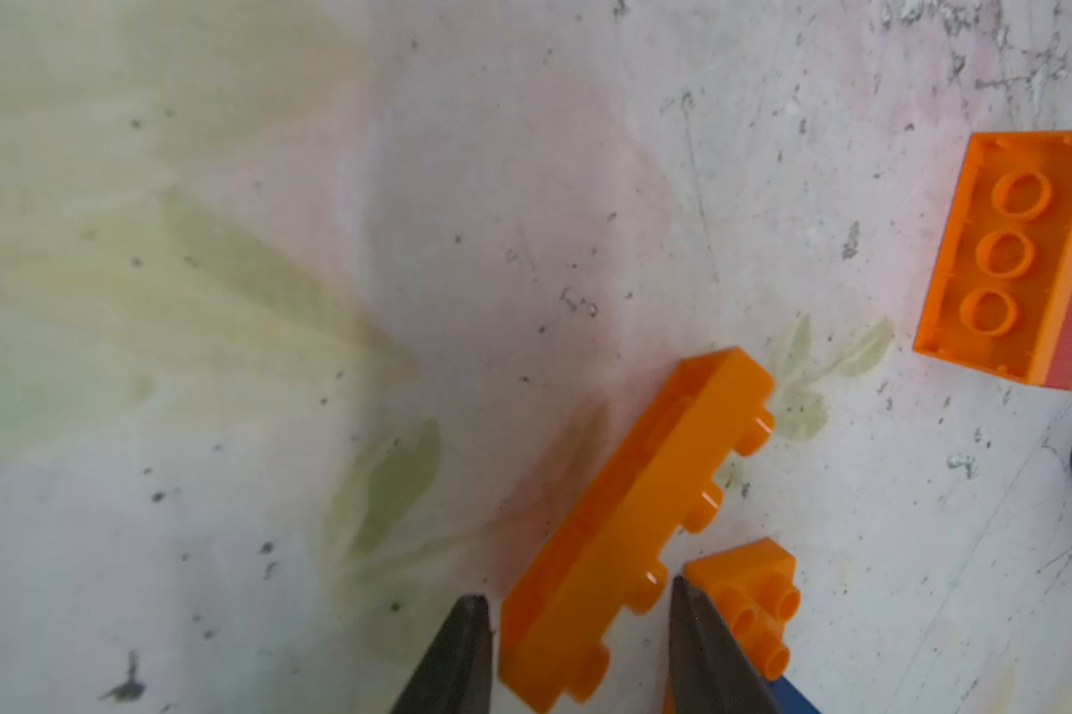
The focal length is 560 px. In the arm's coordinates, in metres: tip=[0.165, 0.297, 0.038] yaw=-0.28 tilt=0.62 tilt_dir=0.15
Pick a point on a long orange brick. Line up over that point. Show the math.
Long orange brick: at (637, 508)
Where the gripper would land: (578, 625)
Error right in the picture ≈ 0.010 m
Error up in the picture ≈ 0.019 m
Picture right, in the arm's axes = (cos(yaw), sin(yaw)) = (cos(-0.28), sin(-0.28)) = (0.961, -0.276)
Picture up, in the arm's axes = (-sin(yaw), cos(yaw)) = (0.276, 0.961)
Move = error right × picture right + error up × picture up = 0.010 × (0.961, -0.276) + 0.019 × (0.276, 0.961) = (0.015, 0.015) m
Goal = tip + move = (0.165, 0.297) + (0.015, 0.015) = (0.180, 0.312) m
Length of the move = √(0.015² + 0.015²) = 0.021 m
Lined up to begin with (within 0.02 m)? 0.021 ≥ 0.02, so no
